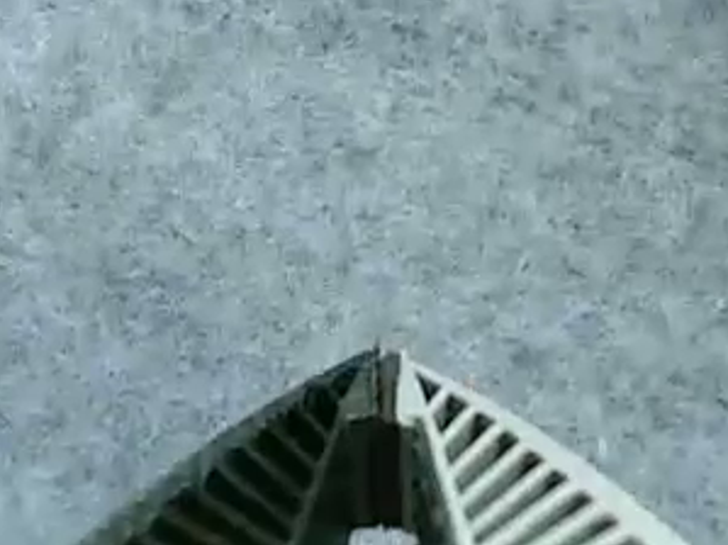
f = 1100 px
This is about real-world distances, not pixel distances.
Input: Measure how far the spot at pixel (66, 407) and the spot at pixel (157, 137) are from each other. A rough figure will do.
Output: 4 centimeters.
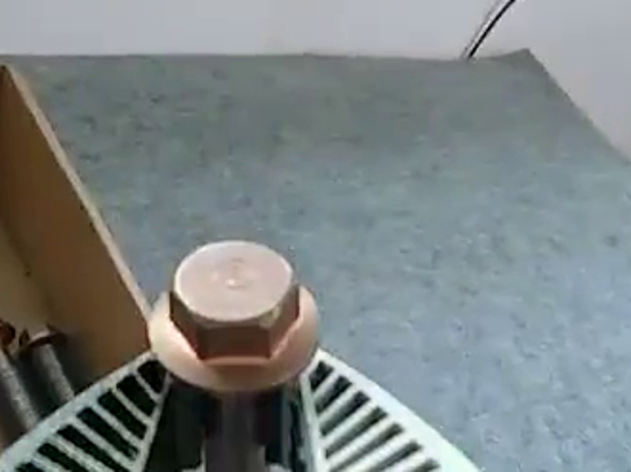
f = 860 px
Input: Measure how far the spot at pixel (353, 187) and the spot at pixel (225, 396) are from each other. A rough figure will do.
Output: 42 centimeters.
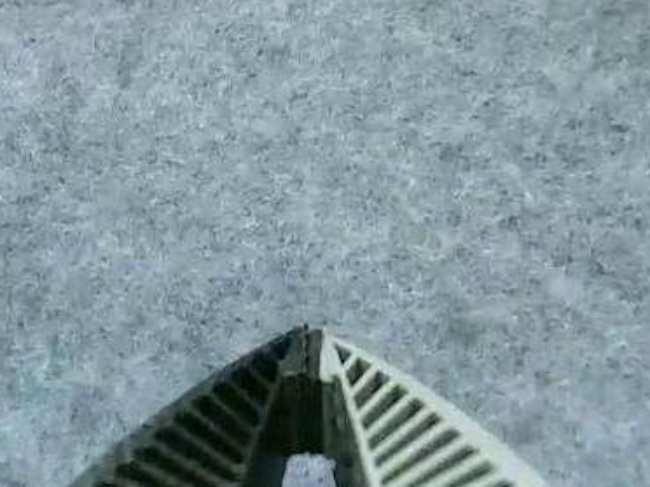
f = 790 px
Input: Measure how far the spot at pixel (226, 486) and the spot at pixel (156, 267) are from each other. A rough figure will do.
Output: 6 centimeters.
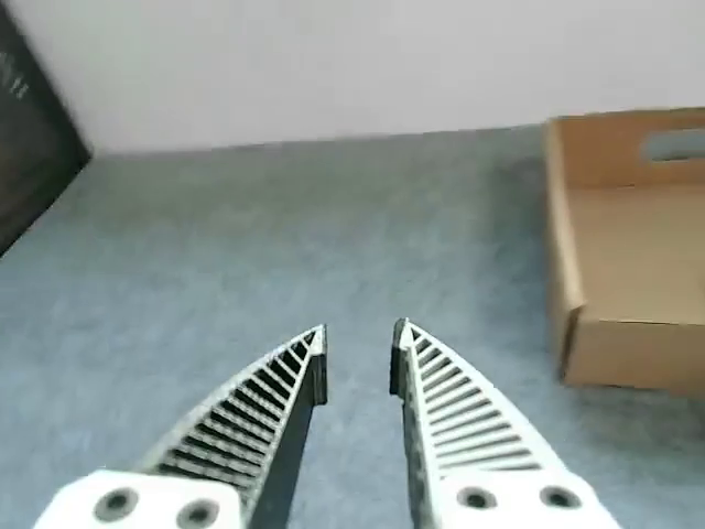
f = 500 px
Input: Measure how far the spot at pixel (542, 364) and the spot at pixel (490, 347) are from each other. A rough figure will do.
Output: 3 centimeters.
